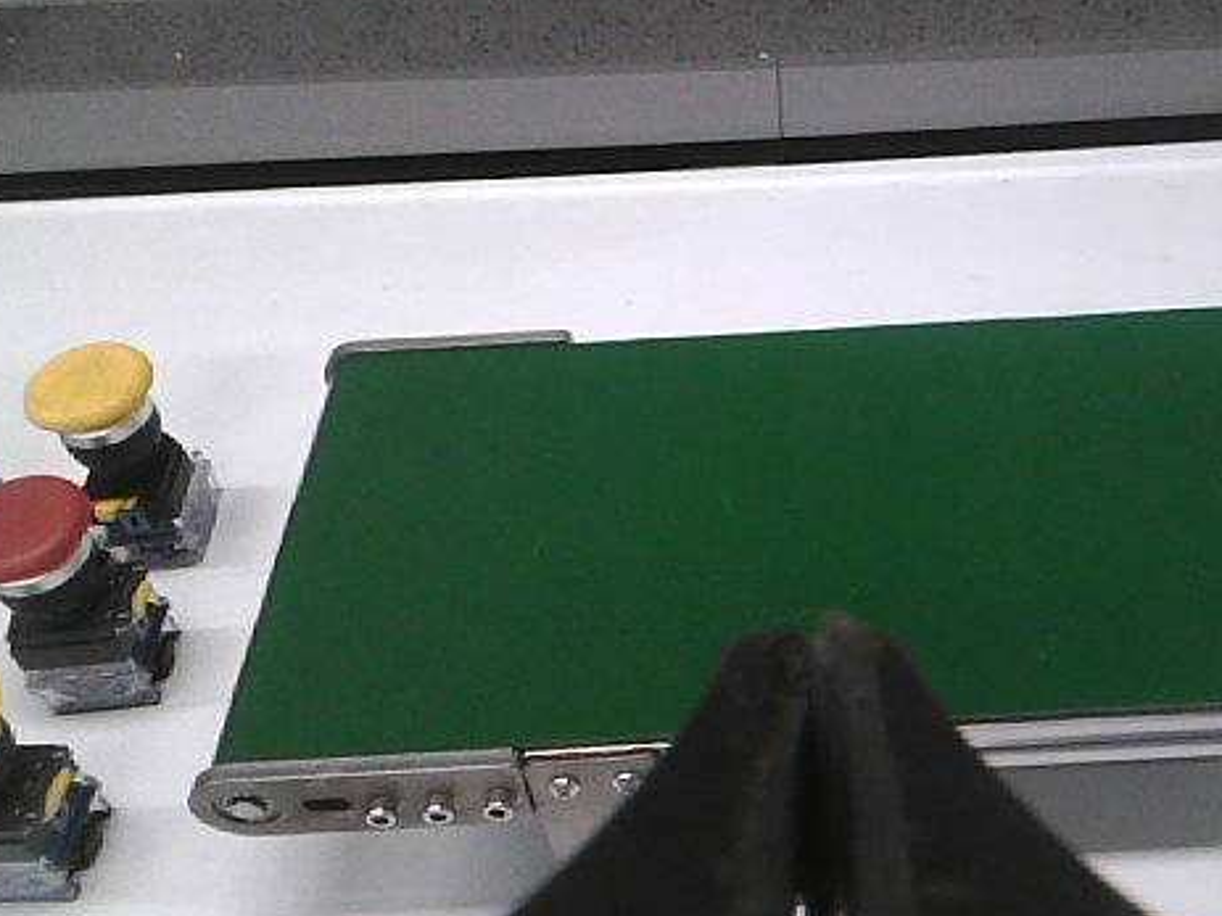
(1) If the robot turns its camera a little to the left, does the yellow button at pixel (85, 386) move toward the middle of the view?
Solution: yes
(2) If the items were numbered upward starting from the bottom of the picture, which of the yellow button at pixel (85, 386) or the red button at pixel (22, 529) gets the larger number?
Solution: the yellow button
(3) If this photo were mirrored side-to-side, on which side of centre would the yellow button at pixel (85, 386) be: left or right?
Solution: right
